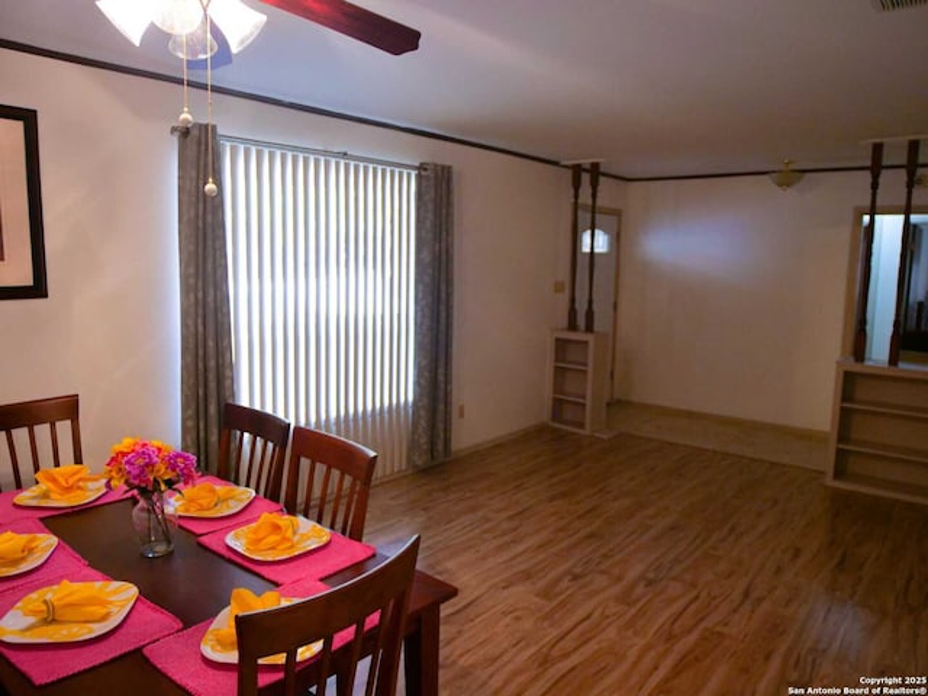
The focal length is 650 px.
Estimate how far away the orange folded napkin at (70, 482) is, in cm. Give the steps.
Edges: (40, 486), (96, 476)
True size ≈ 18.1 cm
Apparent size = √((96 − 40)² + (486 − 476)²) = 57 px
Distance from the camera = focal length × true size ÷ apparent size = 650 × 18.1 ÷ 57 = 206.4 cm
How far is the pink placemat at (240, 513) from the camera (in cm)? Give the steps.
Edges: (180, 527), (275, 501)
True size ≈ 29.5 cm
Apparent size = √((275 − 180)² + (527 − 501)²) = 98 px
Distance from the camera = focal length × true size ÷ apparent size = 650 × 29.5 ÷ 98 = 195.7 cm
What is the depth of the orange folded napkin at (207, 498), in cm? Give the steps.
Edges: (179, 497), (234, 493)
True size ≈ 17.2 cm
Apparent size = √((234 − 179)² + (497 − 493)²) = 55 px
Distance from the camera = focal length × true size ÷ apparent size = 650 × 17.2 ÷ 55 = 203.3 cm
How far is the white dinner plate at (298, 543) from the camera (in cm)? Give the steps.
Edges: (229, 548), (321, 525)
True size ≈ 26.0 cm
Apparent size = √((321 − 229)² + (548 − 525)²) = 95 px
Distance from the camera = focal length × true size ÷ apparent size = 650 × 26.0 ÷ 95 = 177.9 cm
